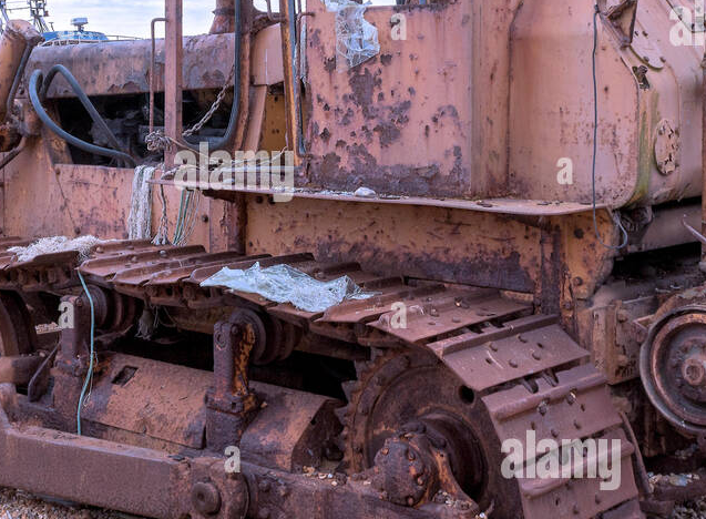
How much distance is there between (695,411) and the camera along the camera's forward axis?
431cm

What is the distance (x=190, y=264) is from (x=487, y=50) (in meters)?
1.51

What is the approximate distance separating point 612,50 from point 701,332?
38.9 inches

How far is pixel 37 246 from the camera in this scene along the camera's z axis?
19.1ft

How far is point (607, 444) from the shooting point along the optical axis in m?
4.31

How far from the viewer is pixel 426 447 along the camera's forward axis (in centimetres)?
433

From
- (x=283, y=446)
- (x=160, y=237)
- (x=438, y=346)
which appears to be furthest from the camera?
(x=160, y=237)

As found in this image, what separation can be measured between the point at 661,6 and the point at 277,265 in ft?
5.78

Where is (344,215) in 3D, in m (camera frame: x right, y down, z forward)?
(-0.04, -0.17, 5.09)

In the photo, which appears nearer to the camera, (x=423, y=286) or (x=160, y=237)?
(x=423, y=286)

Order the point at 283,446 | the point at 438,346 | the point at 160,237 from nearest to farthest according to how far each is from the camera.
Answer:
the point at 438,346 < the point at 283,446 < the point at 160,237

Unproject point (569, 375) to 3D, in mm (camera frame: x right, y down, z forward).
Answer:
(723, 389, 4388)

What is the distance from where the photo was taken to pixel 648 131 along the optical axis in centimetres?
441

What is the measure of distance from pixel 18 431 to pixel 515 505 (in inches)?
86.6

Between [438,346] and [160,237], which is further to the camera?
[160,237]

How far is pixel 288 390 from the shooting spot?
5.01 m

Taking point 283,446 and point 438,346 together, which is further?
point 283,446

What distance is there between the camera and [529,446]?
159 inches

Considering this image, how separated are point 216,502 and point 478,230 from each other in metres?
1.40

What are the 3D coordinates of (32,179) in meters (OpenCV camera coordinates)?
(-1.71, -0.43, 6.66)

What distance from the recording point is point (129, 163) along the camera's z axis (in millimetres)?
6299

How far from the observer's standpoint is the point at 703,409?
4305 mm

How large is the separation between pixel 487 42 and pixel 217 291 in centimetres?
138
